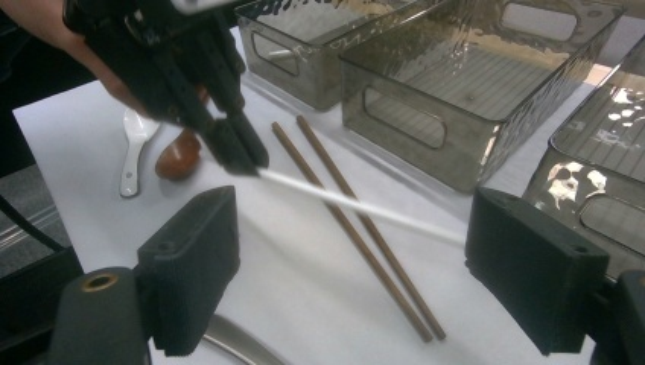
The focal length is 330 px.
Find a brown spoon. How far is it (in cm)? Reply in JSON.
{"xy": [178, 161], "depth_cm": 30.2}
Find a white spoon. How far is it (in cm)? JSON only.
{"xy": [142, 126], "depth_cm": 35.6}
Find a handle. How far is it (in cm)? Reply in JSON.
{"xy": [131, 165], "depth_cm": 31.9}
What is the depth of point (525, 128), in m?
0.276
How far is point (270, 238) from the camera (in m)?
0.260
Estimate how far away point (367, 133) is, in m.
0.324
